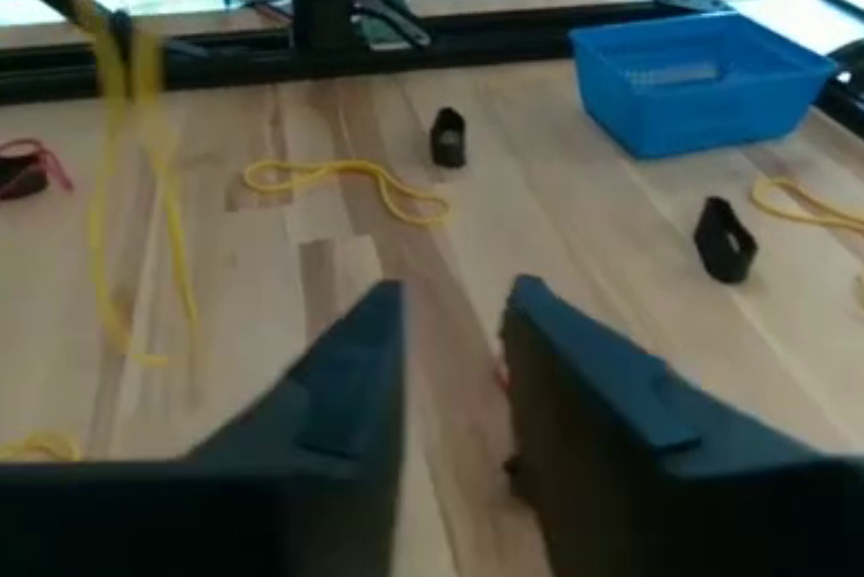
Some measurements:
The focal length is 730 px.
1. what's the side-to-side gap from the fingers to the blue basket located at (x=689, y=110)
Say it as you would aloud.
right: one hundred eighty-two millimetres
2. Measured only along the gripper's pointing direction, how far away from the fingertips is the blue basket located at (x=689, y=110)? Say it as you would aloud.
three hundred sixty-five millimetres
